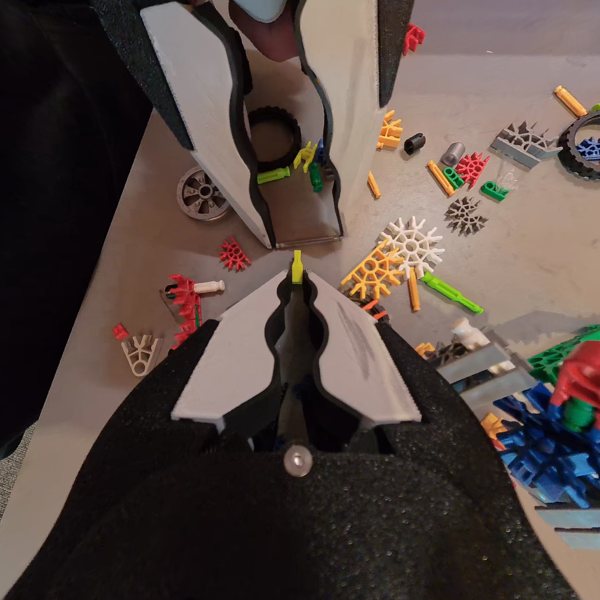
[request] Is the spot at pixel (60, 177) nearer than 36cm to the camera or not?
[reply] yes
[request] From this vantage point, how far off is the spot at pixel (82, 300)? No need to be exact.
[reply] Depth: 16cm.
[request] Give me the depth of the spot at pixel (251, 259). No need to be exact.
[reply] About 16cm.
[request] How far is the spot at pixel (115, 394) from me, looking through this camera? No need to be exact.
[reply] Roughly 15cm from the viewpoint.
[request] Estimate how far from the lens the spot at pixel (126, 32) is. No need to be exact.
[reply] The depth is 8cm.
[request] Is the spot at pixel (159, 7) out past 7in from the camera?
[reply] no
